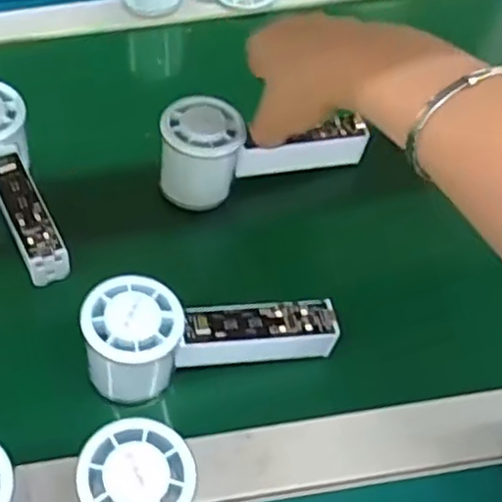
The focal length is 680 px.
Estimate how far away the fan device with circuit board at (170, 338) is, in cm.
41.1
